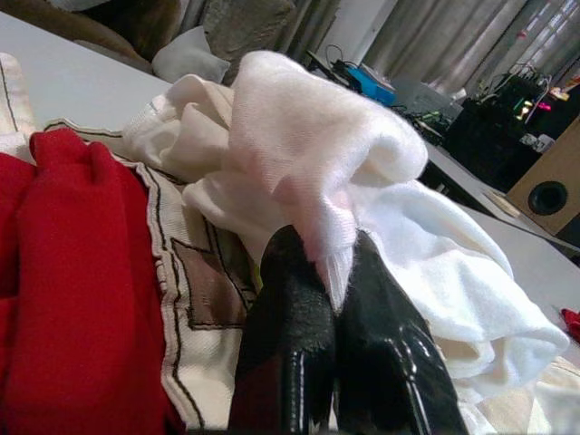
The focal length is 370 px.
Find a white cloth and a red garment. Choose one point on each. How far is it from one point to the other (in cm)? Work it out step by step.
White cloth: pixel (278, 171), depth ≈ 7.7 cm
Red garment: pixel (85, 372), depth ≈ 8.9 cm
Offset in the image plane ≈ 6.7 cm
Depth offset = 8.9 - 7.7 = 1.2 cm
Straight-line distance = √(offset in the image plane² + depth offset²) = √(6.7² + 1.2²) = 6.8 cm
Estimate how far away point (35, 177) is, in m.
0.131
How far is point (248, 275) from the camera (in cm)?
15.6
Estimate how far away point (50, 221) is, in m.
0.112
